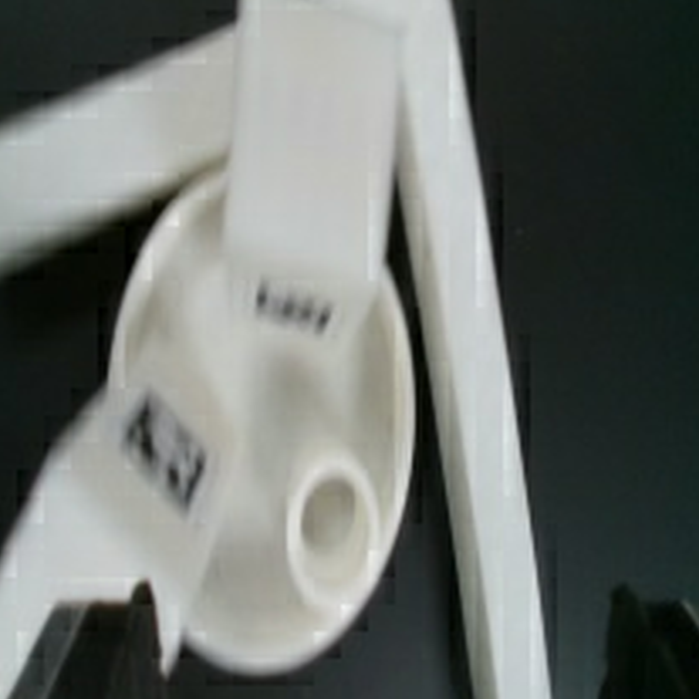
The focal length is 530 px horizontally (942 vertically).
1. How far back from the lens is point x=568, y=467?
23.0 centimeters
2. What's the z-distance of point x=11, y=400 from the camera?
19.4 centimeters
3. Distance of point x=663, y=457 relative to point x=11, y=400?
26.5 centimeters
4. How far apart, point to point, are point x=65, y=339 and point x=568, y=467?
20.3 centimeters
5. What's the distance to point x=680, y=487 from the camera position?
23.8 centimeters
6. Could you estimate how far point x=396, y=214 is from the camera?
21.2 centimeters
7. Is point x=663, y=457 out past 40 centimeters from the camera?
no
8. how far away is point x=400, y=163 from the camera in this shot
19.9 centimeters
